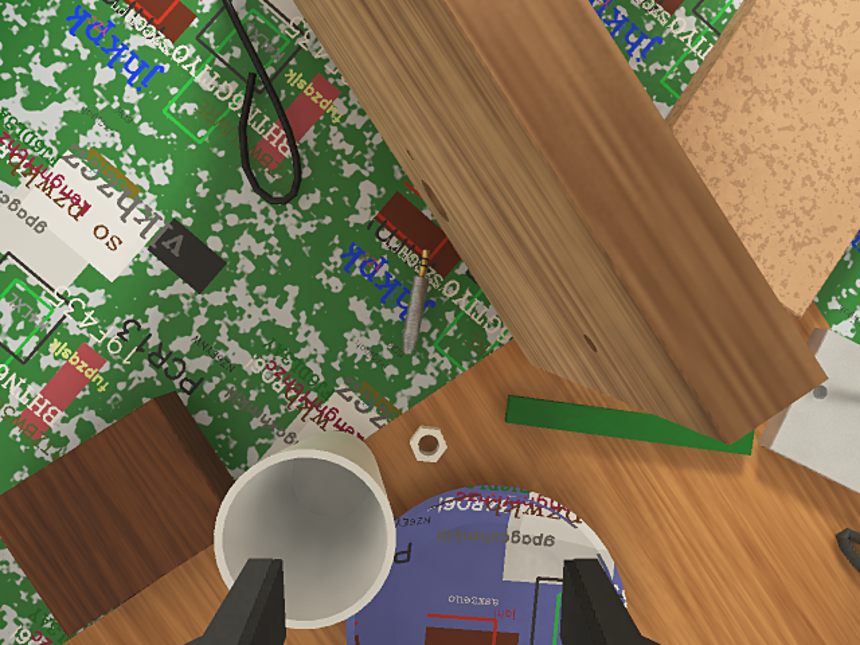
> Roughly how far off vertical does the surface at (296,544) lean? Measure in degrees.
6 deg
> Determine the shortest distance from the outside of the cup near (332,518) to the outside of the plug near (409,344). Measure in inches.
2 in
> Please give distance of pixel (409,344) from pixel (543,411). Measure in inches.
3 in
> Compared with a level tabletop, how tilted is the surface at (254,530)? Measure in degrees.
84 deg
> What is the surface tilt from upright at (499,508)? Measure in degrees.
54 deg
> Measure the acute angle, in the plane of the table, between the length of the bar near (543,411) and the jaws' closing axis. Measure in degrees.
8 deg
